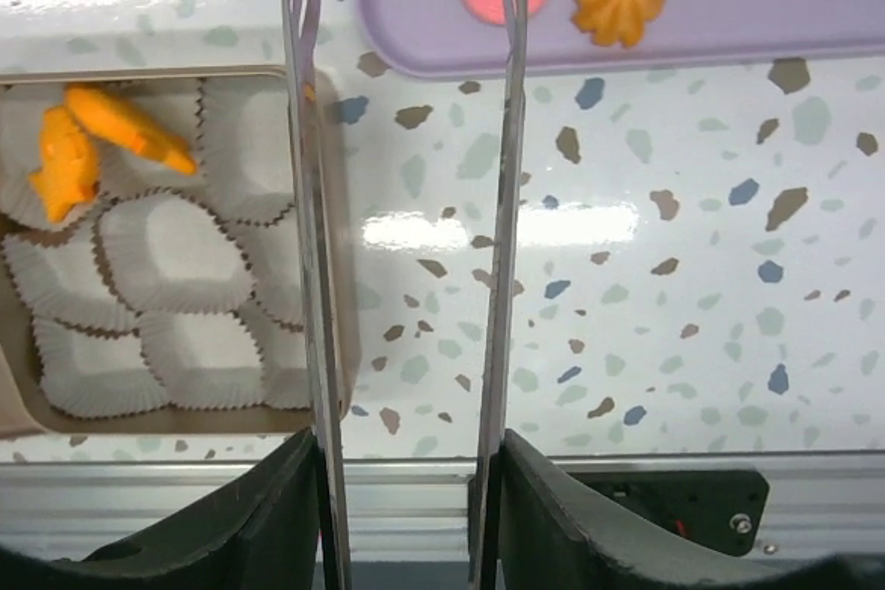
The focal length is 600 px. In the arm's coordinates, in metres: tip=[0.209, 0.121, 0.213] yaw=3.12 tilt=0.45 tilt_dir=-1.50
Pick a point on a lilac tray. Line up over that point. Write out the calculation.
Lilac tray: pixel (429, 38)
Where the gripper would land: (429, 252)
Offset right in the picture ≈ 0.000 m
Offset up in the picture ≈ 0.107 m
Picture right, in the arm's axes = (cos(yaw), sin(yaw)) = (cos(3.12), sin(3.12)) = (-1.000, 0.022)
Picture up, in the arm's axes = (-sin(yaw), cos(yaw)) = (-0.022, -1.000)
Move = offset right · picture right + offset up · picture up = 0.000 · (-1.000, 0.022) + 0.107 · (-0.022, -1.000) = (-0.002, -0.107) m
Goal = tip + move = (0.209, 0.121) + (-0.002, -0.107) = (0.207, 0.014) m
Length of the move = √((-0.002)² + (-0.107)²) = 0.107 m
Lined up already (within 0.02 m)? 0.107 ≥ 0.02, so no
